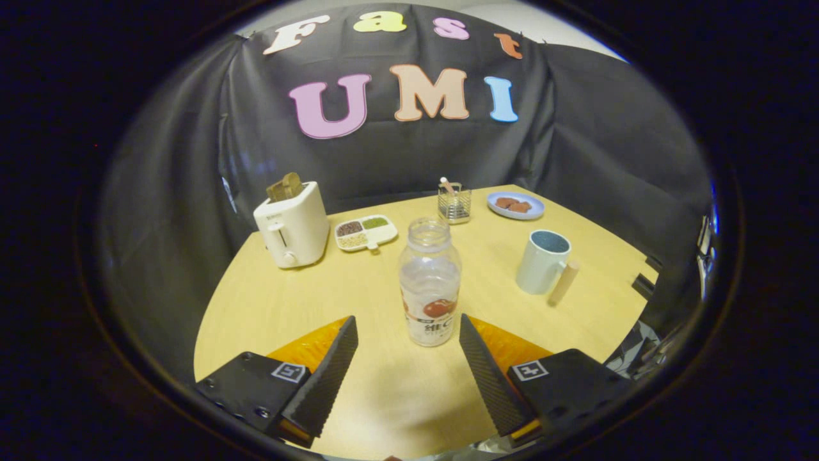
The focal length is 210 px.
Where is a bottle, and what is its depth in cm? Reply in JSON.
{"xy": [430, 260], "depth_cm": 18.3}
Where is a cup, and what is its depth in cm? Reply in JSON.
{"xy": [544, 271], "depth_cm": 29.5}
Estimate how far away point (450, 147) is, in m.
0.808
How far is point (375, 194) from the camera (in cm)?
82.2
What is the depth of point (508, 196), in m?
0.740
